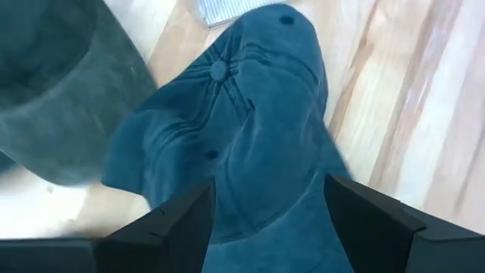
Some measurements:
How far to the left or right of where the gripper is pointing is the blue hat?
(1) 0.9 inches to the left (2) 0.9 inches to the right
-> 1
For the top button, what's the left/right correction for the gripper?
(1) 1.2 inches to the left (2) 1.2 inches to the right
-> 1
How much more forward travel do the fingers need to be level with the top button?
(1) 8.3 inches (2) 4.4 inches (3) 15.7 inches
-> 2
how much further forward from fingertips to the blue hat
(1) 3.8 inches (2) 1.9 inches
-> 1
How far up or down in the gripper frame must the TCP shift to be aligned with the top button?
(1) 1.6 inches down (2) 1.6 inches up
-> 2
